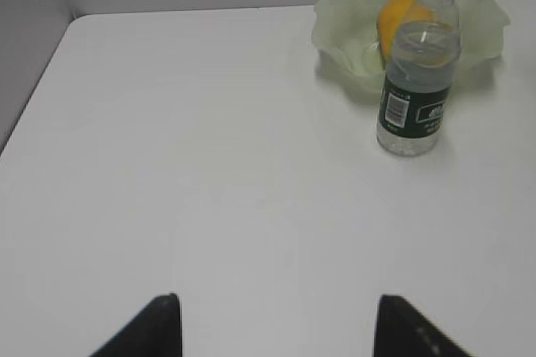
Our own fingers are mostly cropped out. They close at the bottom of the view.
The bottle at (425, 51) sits sixteen inches from the camera.
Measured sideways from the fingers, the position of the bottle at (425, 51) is five inches right.
